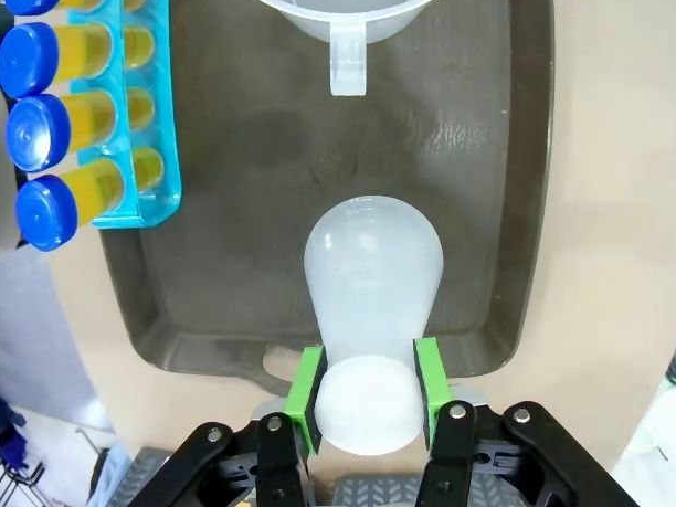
What's the depth of the narrow-necked flask at (371, 277) in this frame? Answer: Estimated at 17.9 centimeters.
For this image, is the spot at (339, 260) less than 10 centimeters away from the camera? Answer: no
Estimate how far from the lens the spot at (12, 80) is. Answer: The depth is 11.9 centimeters.
